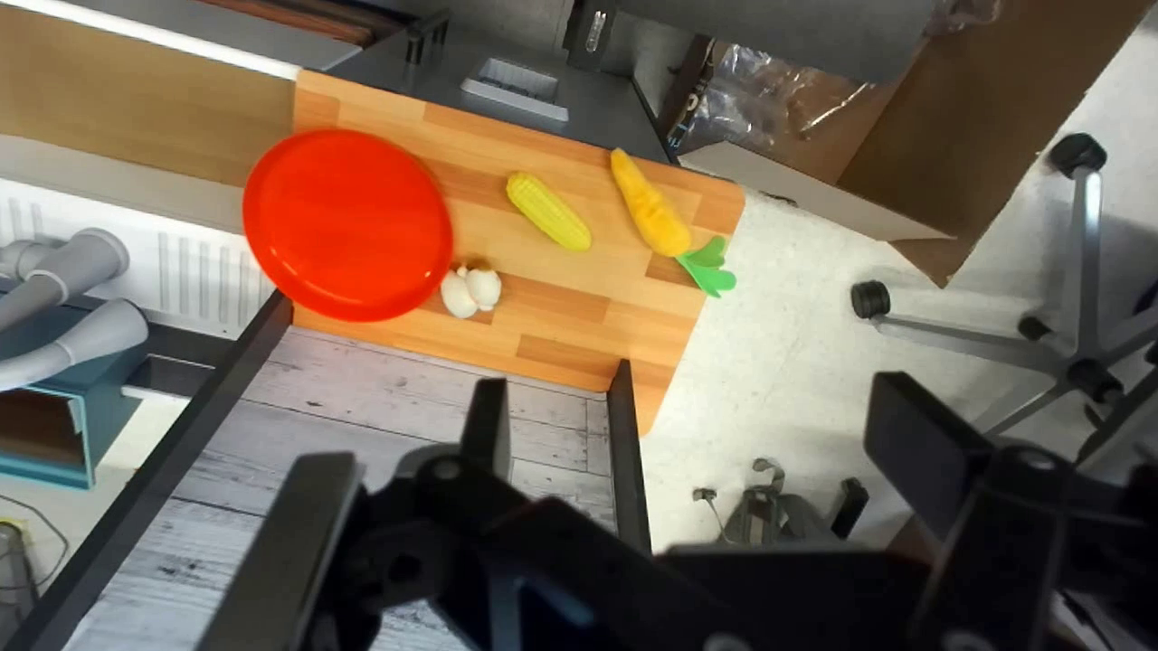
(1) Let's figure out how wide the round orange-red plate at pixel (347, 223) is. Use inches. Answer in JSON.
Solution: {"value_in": 7.2}
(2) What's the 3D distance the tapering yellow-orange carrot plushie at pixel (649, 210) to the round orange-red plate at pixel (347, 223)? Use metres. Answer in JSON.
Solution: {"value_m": 0.271}
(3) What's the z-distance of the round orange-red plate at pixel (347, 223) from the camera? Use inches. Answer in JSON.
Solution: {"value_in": 23.6}
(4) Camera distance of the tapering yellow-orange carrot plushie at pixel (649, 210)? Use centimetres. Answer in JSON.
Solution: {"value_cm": 56.7}
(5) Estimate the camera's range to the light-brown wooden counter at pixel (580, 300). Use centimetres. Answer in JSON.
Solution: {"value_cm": 63.9}
